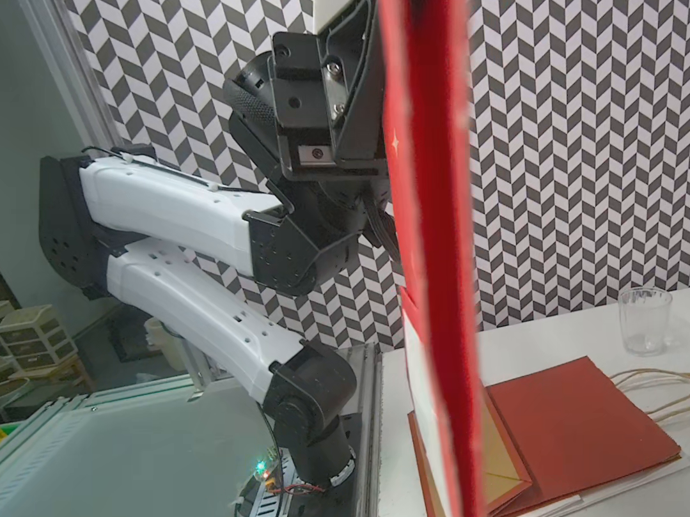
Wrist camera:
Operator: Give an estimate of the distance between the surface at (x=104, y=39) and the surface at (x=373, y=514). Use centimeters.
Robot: around 66.3 cm
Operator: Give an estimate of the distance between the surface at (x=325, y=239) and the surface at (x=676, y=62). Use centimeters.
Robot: around 66.8 cm
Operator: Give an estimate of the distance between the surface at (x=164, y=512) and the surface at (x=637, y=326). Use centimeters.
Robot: around 64.5 cm
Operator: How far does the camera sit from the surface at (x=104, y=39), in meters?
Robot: around 0.698 m
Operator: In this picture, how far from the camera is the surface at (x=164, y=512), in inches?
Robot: around 20.0 in
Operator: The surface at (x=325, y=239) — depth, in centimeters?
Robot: around 37.0 cm
